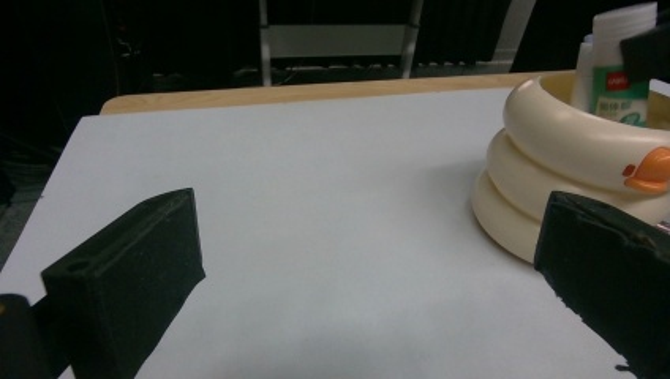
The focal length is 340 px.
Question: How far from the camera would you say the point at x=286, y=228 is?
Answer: 9.1 in

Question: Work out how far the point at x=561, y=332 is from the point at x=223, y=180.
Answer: 9.5 in

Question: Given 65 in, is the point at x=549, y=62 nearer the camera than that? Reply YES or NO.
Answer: YES

